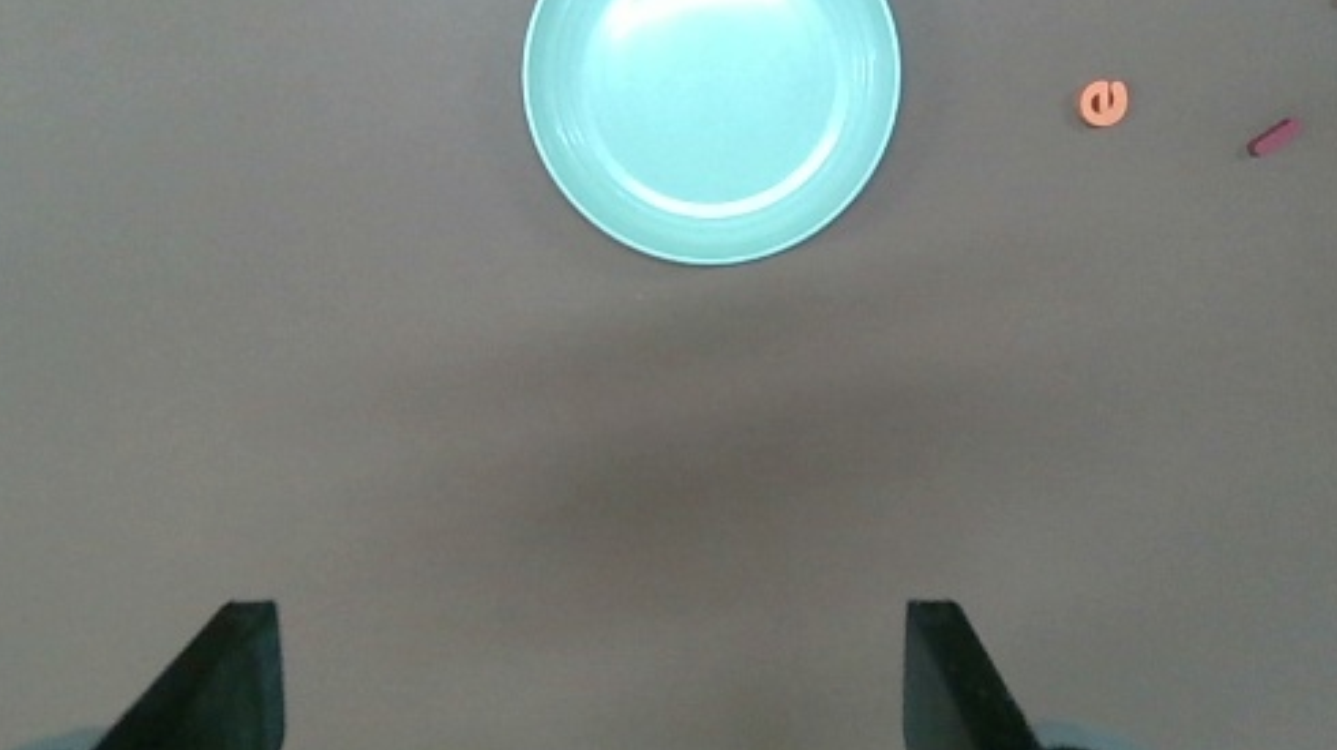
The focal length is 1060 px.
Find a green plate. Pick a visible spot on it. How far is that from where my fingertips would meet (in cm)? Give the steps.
Where the fingertips would meet: pixel (597, 624), depth ≈ 16.4 cm
Green plate: pixel (713, 36), depth ≈ 56.7 cm
Ahead = object depth − fingertip depth = 56.7 − 16.4 = 40.3 cm
Right of the fingertips ≈ 3.7 cm
Down from the fingertips ≈ -16.3 cm
Total distance = √(ahead² + right² + down²) = √(40.3² + 3.7² + (-16.3)²) = 43.6 cm
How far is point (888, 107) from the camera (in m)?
0.554
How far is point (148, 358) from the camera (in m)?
0.603
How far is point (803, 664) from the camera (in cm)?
62.3
